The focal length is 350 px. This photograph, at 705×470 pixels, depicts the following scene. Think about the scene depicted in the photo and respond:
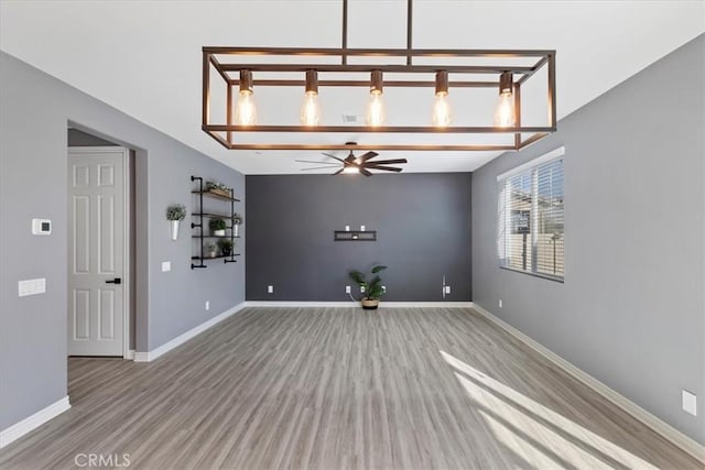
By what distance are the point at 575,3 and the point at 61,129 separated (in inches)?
147

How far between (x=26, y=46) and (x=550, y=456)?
4.35 metres

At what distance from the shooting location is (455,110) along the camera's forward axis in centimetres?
344

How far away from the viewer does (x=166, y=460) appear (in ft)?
7.25

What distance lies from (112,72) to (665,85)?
4060 mm

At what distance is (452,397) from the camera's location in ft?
9.89

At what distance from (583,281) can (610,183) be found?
0.97 meters

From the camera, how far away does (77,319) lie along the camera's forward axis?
407 centimetres

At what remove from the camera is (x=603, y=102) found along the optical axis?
123 inches

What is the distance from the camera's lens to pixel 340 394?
10.1 ft

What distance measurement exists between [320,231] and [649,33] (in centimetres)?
554

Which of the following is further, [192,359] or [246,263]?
[246,263]

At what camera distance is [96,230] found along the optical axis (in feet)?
13.3

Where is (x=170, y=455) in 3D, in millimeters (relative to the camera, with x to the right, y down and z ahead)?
(-1176, 1422, 2266)

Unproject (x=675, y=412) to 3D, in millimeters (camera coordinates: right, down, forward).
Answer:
(2218, 1216, 2408)

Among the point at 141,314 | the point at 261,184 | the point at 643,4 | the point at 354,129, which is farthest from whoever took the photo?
the point at 261,184

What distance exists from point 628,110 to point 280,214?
18.4 feet

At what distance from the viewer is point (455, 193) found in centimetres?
687

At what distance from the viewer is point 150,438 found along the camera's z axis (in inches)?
96.7

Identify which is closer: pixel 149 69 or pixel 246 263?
pixel 149 69

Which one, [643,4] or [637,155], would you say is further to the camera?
[637,155]

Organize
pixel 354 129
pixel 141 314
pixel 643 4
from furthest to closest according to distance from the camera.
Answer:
pixel 141 314 > pixel 643 4 > pixel 354 129

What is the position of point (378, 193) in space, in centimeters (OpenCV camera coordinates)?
(51, -83, 694)
